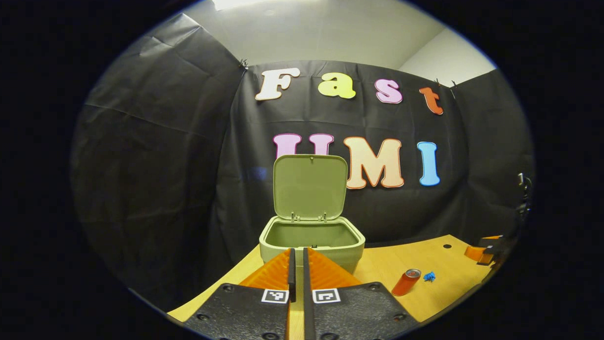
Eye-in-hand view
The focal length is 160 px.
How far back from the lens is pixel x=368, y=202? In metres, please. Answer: approx. 0.735 metres
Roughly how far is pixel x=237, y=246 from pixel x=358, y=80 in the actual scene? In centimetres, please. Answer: approx. 137.8 centimetres
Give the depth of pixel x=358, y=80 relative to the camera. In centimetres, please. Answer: approx. 76.9 centimetres
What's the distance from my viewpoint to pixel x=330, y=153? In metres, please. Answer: approx. 0.756 metres
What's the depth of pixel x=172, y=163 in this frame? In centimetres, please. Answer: approx. 45.4 centimetres
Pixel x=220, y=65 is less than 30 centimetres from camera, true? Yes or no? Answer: no
